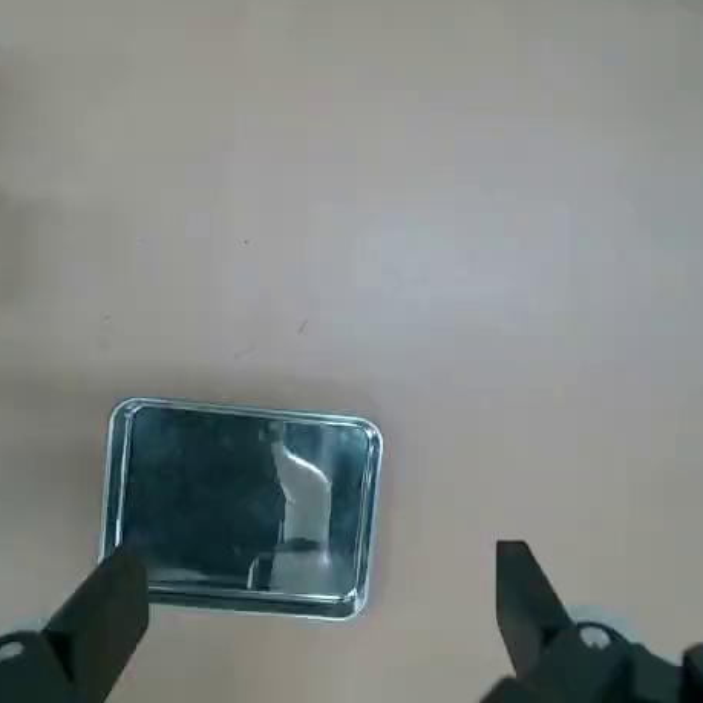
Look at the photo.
| the metal tray near (242, 503) distance from lens (inches) | 23 |
| width of the metal tray near (242, 503) (inches) | 10 |
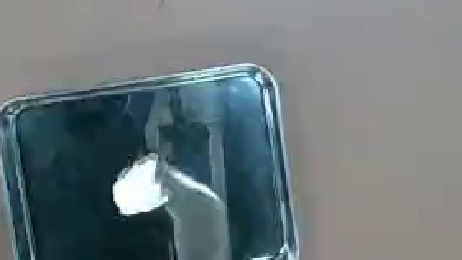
| the small white scrap near (138, 193) distance from lens (inches) | 23 |
| width of the small white scrap near (138, 193) (inches) | 2 |
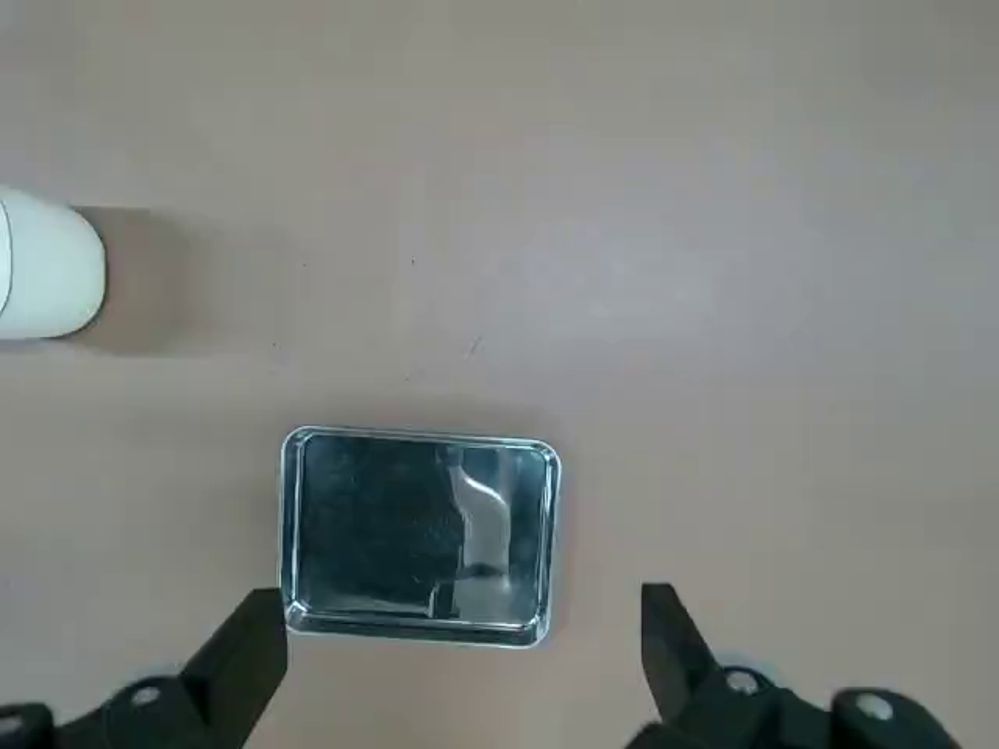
| the metal tray near (417, 534) distance from lens (inches) | 23 |
